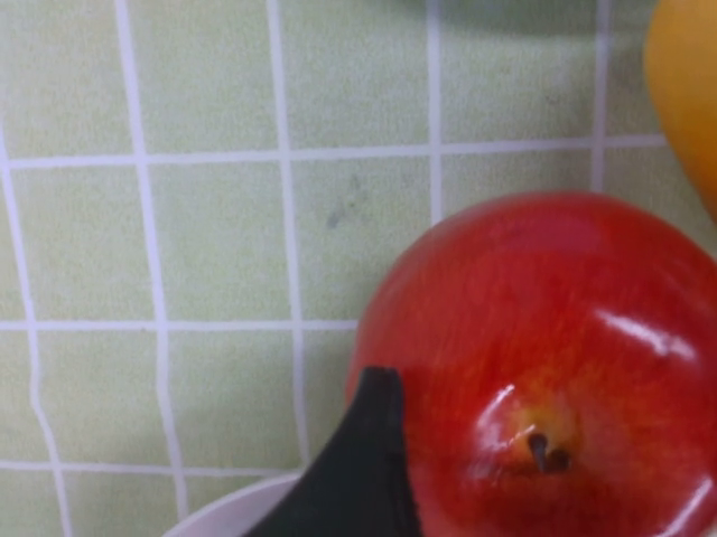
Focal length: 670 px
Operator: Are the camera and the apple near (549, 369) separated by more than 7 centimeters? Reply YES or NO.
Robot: YES.
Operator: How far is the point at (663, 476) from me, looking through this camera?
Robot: About 10.9 centimeters.
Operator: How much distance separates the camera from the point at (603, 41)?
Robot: About 16.2 centimeters.
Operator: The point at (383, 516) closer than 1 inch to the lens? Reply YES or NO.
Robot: NO.
